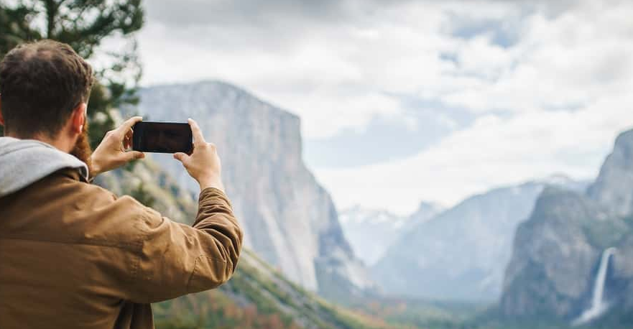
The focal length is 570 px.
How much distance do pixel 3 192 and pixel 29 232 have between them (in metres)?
0.19

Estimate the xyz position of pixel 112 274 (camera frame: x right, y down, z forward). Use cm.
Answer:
(-80, 43, 219)

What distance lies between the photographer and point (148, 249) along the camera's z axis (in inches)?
86.7

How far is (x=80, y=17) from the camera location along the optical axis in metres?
13.9

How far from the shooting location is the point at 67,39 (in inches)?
520

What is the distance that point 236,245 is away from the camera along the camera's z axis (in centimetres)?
256

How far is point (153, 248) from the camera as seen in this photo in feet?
7.26

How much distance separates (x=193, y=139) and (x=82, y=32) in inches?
493

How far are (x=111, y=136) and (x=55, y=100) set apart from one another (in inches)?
26.9

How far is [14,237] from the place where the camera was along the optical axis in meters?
2.12

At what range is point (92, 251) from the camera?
215cm

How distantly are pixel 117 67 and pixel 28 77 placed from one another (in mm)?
12995

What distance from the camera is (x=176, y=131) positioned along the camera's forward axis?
2893mm

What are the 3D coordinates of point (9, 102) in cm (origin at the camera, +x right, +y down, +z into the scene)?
(-128, -26, 231)

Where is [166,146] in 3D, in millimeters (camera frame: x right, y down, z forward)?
(-774, -90, 2878)

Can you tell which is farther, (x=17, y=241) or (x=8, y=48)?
(x=8, y=48)

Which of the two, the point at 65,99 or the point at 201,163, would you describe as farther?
the point at 201,163

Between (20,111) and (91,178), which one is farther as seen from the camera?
(91,178)

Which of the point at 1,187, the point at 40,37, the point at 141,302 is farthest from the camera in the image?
the point at 40,37

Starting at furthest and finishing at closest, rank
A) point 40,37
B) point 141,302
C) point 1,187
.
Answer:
point 40,37
point 141,302
point 1,187

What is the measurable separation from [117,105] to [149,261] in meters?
13.4

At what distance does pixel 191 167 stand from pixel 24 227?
2.93ft

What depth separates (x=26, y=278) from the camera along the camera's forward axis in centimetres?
213
